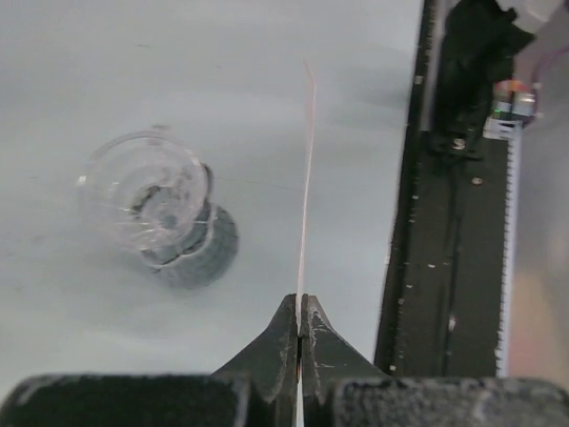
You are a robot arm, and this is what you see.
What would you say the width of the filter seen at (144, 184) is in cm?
9.3
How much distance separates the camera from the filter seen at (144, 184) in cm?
38.5
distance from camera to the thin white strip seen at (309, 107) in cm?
56.2
